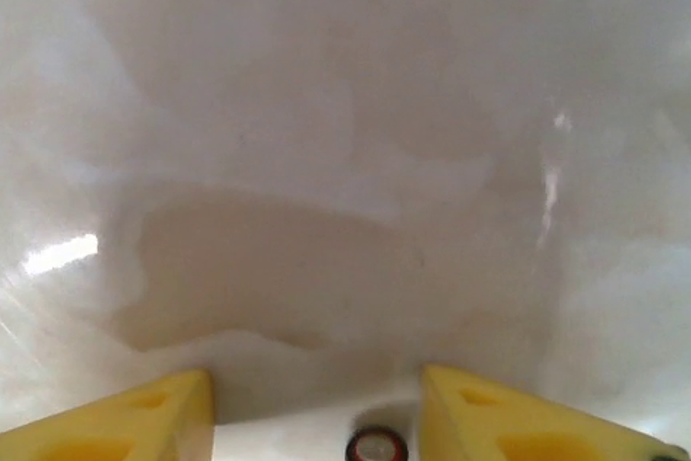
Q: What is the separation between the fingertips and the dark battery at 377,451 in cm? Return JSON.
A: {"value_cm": 1.3}
